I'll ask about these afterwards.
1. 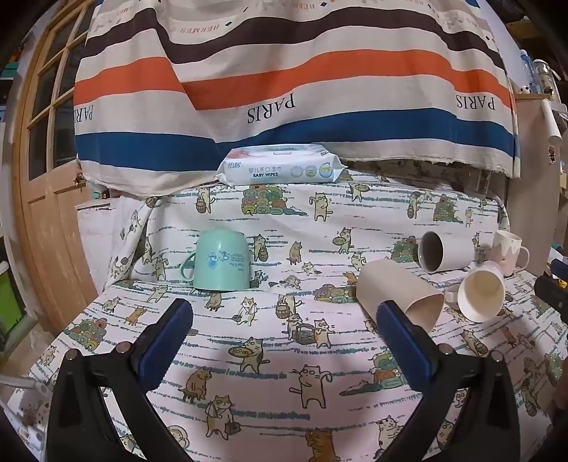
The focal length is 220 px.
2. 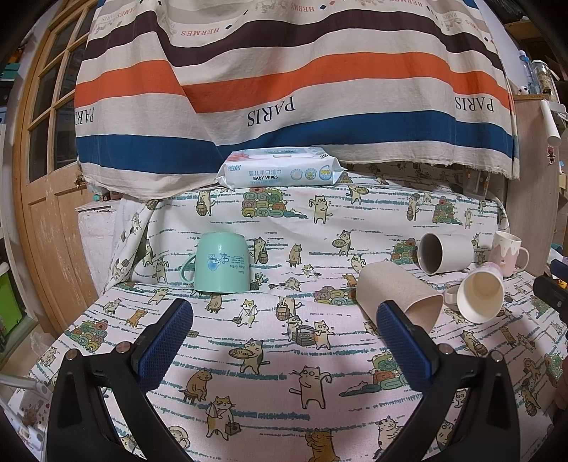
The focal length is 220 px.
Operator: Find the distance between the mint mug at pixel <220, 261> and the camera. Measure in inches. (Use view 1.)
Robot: 11.8
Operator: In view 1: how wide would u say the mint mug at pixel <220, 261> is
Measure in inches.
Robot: 3.5
